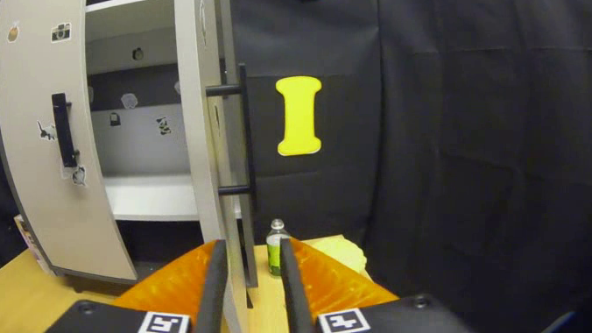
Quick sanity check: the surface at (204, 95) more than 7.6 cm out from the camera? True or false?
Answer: True
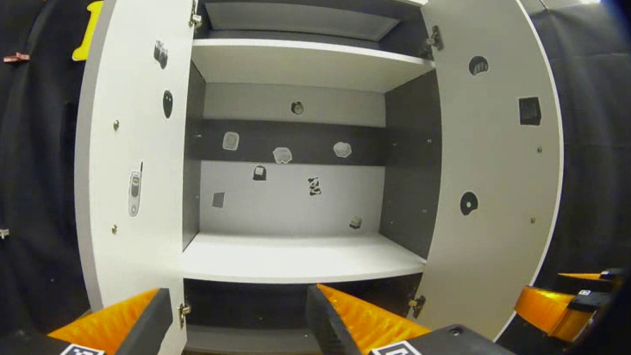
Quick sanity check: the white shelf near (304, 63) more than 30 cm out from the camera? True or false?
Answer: True
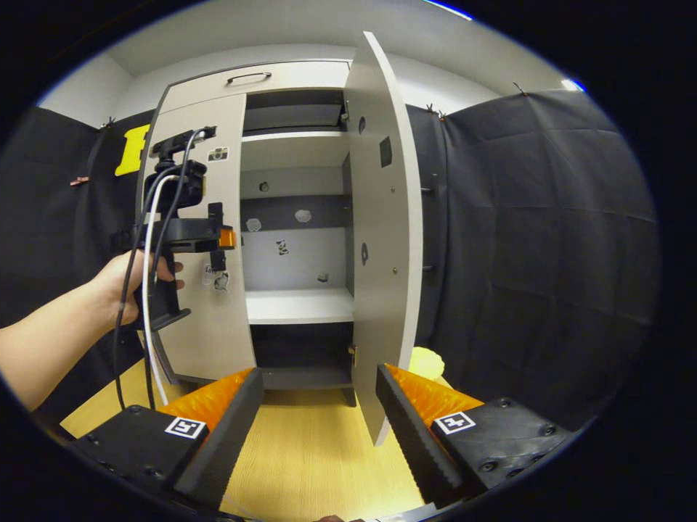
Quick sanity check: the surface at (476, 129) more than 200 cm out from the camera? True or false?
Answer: False
